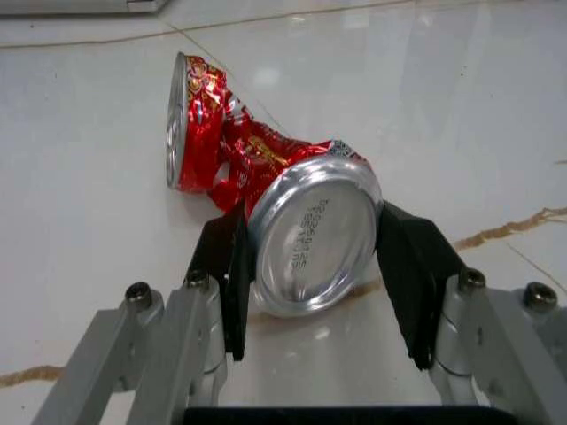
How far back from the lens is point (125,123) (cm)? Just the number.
22.1
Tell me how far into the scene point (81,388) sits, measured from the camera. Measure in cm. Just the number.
6.3
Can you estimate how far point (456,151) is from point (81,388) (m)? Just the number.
0.203
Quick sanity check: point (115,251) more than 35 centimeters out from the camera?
no
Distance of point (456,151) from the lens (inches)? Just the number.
7.1
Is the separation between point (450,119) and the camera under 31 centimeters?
yes
